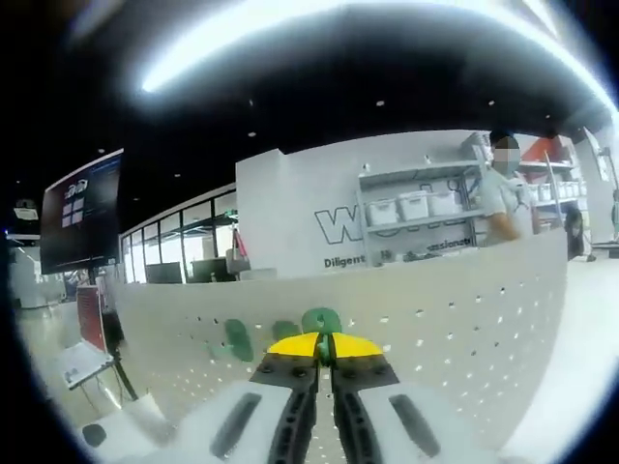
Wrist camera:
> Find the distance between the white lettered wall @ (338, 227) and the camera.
2.67 metres
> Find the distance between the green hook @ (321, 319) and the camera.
0.12 metres
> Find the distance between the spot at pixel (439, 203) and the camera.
1.80 metres
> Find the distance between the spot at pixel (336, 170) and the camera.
2.70 metres
